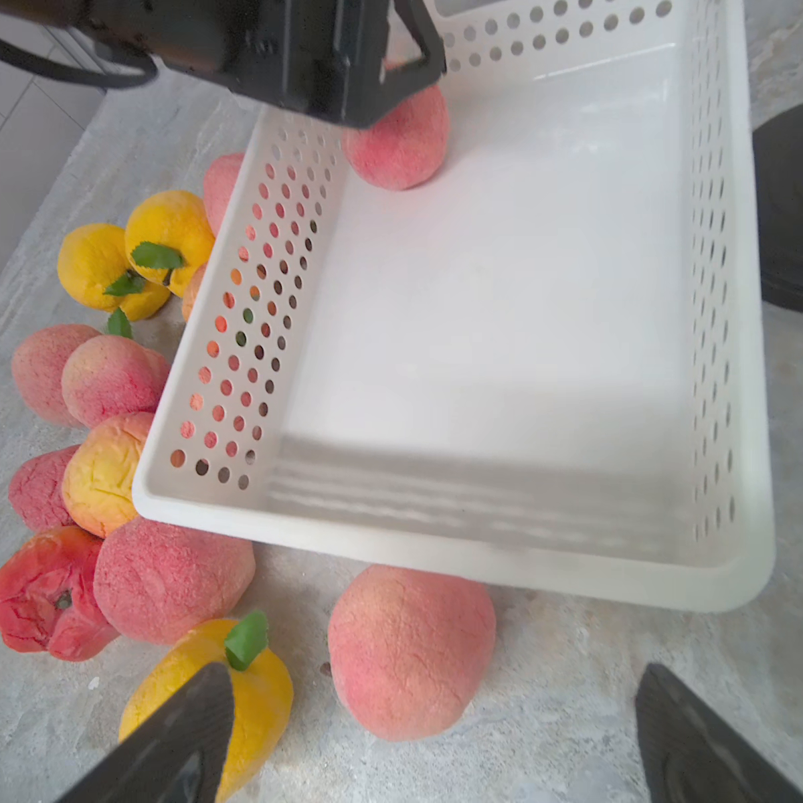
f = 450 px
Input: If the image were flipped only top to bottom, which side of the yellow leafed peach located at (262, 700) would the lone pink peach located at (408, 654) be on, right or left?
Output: Right.
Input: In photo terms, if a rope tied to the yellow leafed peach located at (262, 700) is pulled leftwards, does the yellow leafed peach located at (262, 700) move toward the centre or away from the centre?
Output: Away from the centre.
